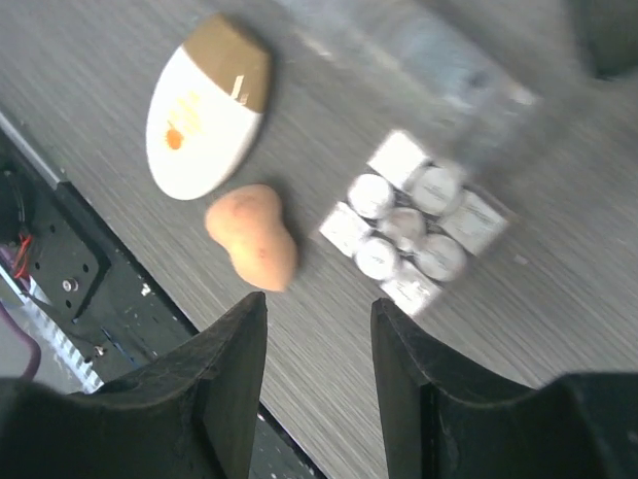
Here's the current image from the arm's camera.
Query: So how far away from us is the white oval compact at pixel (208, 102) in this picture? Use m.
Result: 0.215
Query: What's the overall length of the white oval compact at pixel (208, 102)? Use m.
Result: 0.096
